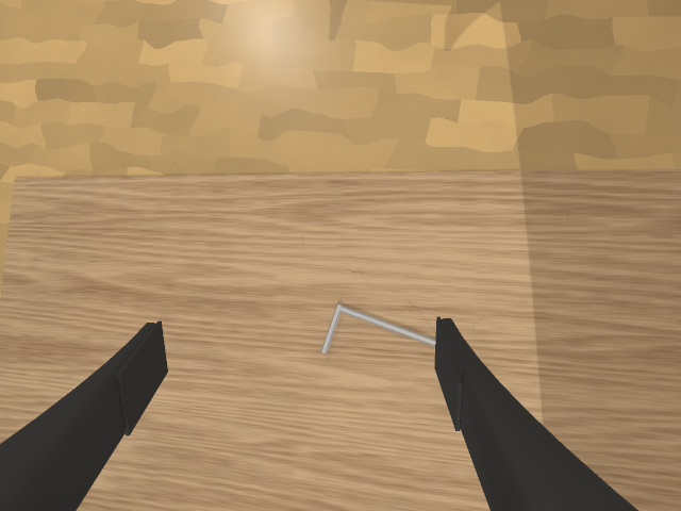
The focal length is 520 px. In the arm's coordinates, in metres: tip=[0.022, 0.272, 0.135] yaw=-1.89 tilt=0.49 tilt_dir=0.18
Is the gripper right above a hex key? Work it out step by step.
Hex key: at (371, 320)
Spot straight below the gripper: (405, 327)
Error right in the picture ≈ -0.019 m
Error up in the picture ≈ 0.004 m
Picture right, in the arm's axes = (cos(yaw), sin(yaw)) = (cos(-1.89), sin(-1.89)) = (-0.314, -0.949)
Picture up, in the arm's axes = (-sin(yaw), cos(yaw)) = (0.949, -0.314)
Move = error right · picture right + error up · picture up = -0.019 · (-0.314, -0.949) + 0.004 · (0.949, -0.314) = (0.010, 0.017) m
Goal = tip + move = (0.022, 0.272) + (0.010, 0.017) = (0.032, 0.289) m
Length of the move = √(0.010² + 0.017²) = 0.01972 m
Lined up (within 0.02 m)? 0.01972 < 0.02, so yes
